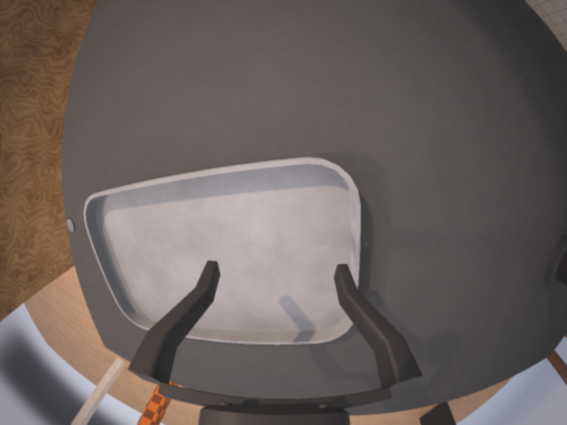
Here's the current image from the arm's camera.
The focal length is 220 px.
1. Is the tray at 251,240 to your left, gripper-wise? (Y/N)
Y
2. Please identify which of the spot at 514,189 and the spot at 224,60 is closest to the gripper fingertips. Reply in plain English.
Of the spot at 514,189 and the spot at 224,60, the one with less distance to the fingertips is the spot at 224,60.
3. Am I closer to the coin or to the spot at 275,243? Reply in plain English.
Between the coin and the spot at 275,243, the closer to the fingers is the spot at 275,243.
4. Determine if the end effector, advanced 2 centimeters along its pointing direction, would still be short of the tray. (Y/N)
Y
